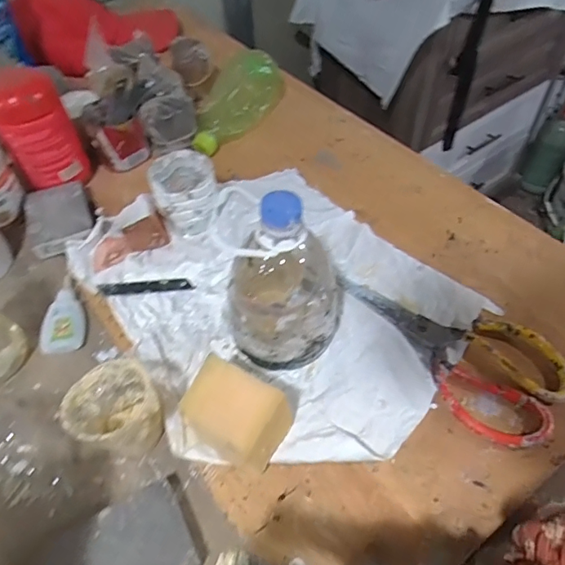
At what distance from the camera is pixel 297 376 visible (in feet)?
1.445

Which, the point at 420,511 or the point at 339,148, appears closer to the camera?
the point at 420,511

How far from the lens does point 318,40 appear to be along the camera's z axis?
124.8 cm

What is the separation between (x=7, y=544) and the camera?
0.353 m

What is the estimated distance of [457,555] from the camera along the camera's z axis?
1.138 feet

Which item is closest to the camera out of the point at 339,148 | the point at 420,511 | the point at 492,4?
the point at 420,511

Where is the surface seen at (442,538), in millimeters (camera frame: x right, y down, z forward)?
(121, 193, 354)

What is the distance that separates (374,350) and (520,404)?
134mm

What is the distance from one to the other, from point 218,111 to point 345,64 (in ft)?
2.096

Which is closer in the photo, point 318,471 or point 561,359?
point 318,471

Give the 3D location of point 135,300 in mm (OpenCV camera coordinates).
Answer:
(-155, 19, 497)

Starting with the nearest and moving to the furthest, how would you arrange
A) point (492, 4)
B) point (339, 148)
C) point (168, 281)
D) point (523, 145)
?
1. point (168, 281)
2. point (339, 148)
3. point (492, 4)
4. point (523, 145)

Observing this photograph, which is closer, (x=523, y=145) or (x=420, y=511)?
(x=420, y=511)

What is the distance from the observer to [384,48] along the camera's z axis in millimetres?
1089

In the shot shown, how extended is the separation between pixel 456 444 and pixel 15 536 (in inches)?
14.12

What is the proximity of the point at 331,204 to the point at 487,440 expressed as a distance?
1.028 feet

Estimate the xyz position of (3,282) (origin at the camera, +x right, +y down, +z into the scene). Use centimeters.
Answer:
(-31.5, 0.0, 53.0)

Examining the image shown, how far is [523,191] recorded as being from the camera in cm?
175.0

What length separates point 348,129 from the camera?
2.214ft

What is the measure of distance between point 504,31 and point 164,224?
37.96 inches

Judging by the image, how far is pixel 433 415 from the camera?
16.18 inches

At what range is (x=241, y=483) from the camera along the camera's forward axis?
385 millimetres

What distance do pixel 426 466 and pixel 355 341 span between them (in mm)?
130
